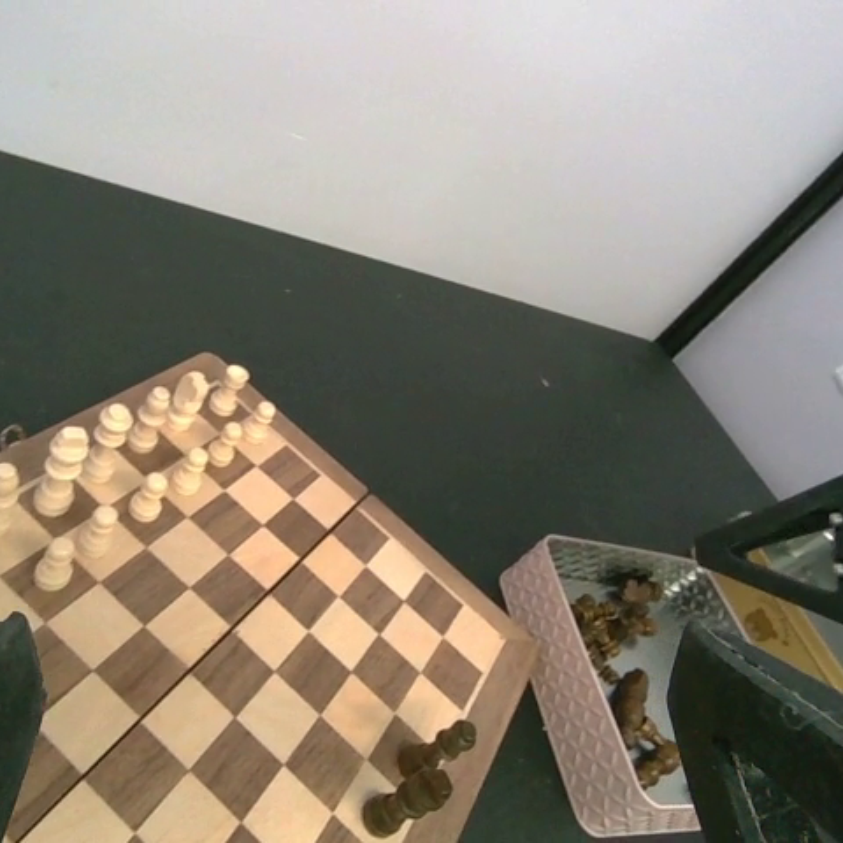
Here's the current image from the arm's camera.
fingertips to the board seen at 169,738, forward component along the tool axis only?
Answer: 129mm.
Need the left-right offset of the board seen at 169,738 wrt the fingertips.
Answer: 80mm left.
How much do I need to move up or down, in my own frame, to center the gripper on the board seen at 169,738?
Answer: 170mm down.
